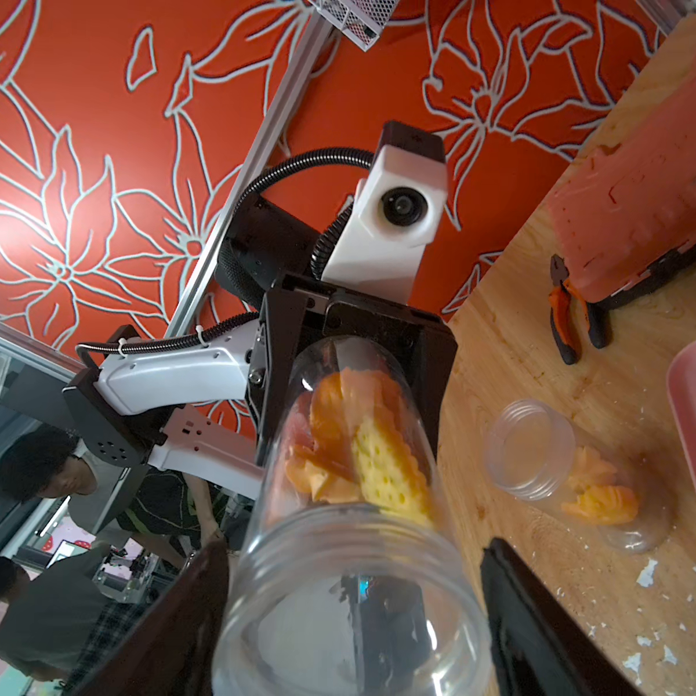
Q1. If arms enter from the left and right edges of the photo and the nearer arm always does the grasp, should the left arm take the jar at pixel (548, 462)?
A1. No.

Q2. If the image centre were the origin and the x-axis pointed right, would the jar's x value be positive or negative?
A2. Positive.

